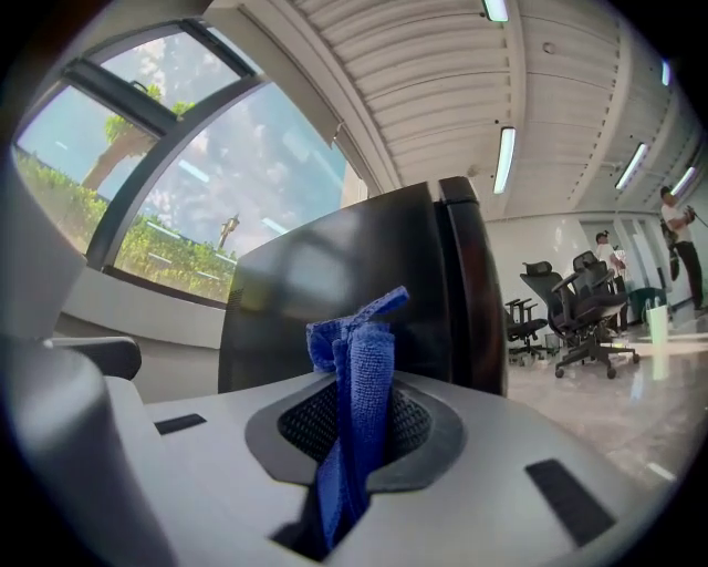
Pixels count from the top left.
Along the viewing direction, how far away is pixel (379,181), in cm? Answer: ~227 cm
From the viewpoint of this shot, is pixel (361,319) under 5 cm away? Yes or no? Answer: no
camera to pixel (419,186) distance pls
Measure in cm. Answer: ~13 cm
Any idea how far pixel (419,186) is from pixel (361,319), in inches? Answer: ~5 in
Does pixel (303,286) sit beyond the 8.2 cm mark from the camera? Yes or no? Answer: yes
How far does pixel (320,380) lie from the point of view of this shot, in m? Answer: ~0.09 m
